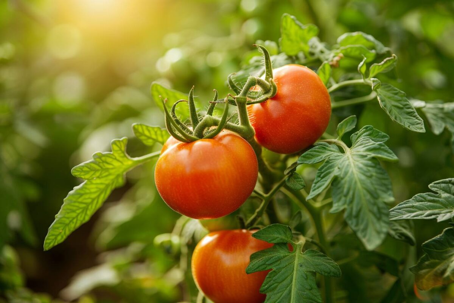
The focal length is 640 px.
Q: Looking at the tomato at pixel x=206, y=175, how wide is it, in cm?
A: about 6.9 cm
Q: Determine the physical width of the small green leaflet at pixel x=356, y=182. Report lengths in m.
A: about 0.062 m
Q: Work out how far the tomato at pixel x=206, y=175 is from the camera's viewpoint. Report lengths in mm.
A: about 419 mm
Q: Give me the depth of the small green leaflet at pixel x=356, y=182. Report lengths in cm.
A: about 40.3 cm
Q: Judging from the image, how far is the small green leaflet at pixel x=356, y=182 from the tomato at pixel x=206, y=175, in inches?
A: about 3.8 in
